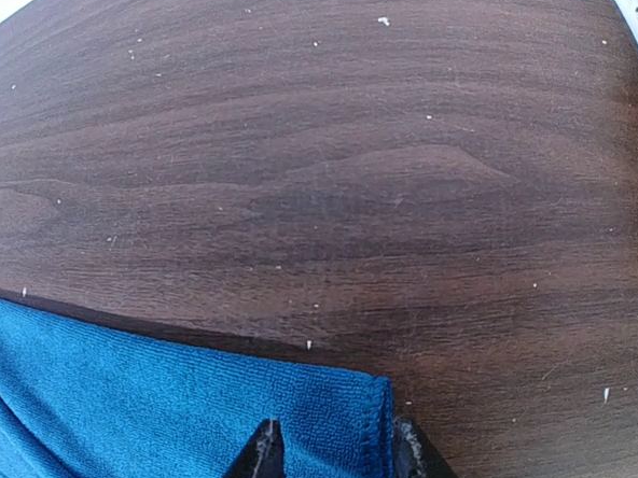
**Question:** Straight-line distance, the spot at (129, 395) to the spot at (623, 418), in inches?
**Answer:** 7.3 inches

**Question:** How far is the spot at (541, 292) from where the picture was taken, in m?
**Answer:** 0.104 metres

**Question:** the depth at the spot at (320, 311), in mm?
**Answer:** 119 millimetres

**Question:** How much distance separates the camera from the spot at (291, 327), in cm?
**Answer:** 11.9 centimetres

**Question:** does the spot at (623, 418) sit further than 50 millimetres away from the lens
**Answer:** Yes

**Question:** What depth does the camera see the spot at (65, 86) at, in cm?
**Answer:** 18.0 centimetres

